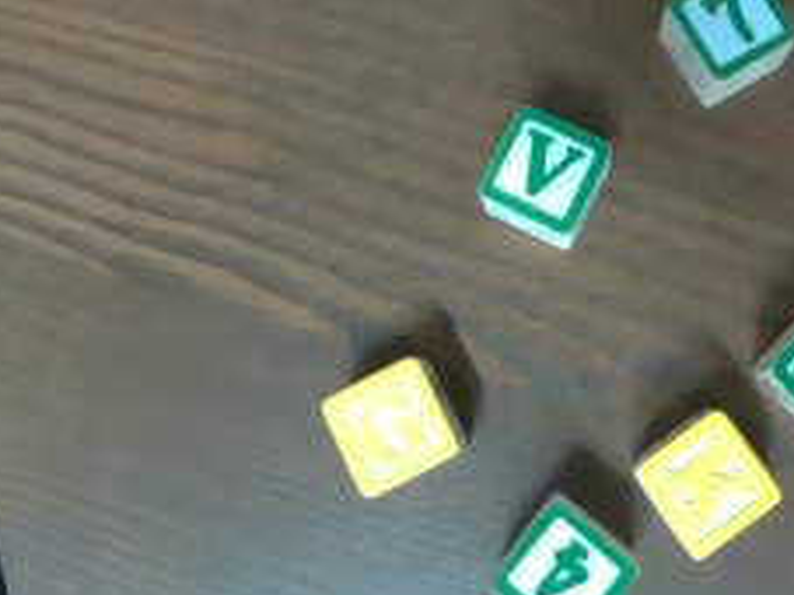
Pushing the cube at (729, 33) from its left side in the image, would it travel toward the edge or the middle of the photo?
Answer:
the edge
In the camera image, the cube at (729, 33) is absent from which side of the yellow block at (386, 418): left or right?
Answer:
left
If objects were handed over in order from the top of the image to the bottom, which of the yellow block at (386, 418) or the cube at (729, 33) would be handed over last?
Answer:
the yellow block
